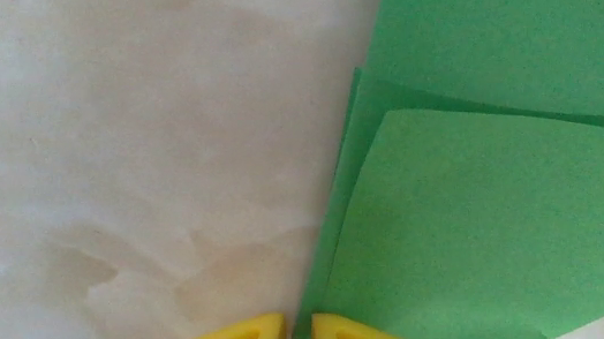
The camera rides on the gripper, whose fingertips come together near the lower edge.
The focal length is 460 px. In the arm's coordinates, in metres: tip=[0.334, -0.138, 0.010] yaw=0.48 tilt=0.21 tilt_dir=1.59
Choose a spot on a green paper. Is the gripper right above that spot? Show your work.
Green paper: at (498, 232)
Spot straight below the gripper: (298, 335)
Error right in the picture ≈ 0.038 m
Error up in the picture ≈ 0.023 m
Picture right, in the arm's axes = (cos(yaw), sin(yaw)) = (cos(0.48), sin(0.48)) = (0.887, 0.462)
Picture up, in the arm's axes = (-sin(yaw), cos(yaw)) = (-0.462, 0.887)
Move = error right * picture right + error up * picture up = 0.038 * (0.887, 0.462) + 0.023 * (-0.462, 0.887) = (0.023, 0.038) m
Goal = tip + move = (0.334, -0.138) + (0.023, 0.038) = (0.357, -0.100) m
Distance to move = sqrt(0.023^2 + 0.038^2) = 0.044 m
Lined up (within 0.02 m)? 0.044 >= 0.02, so no
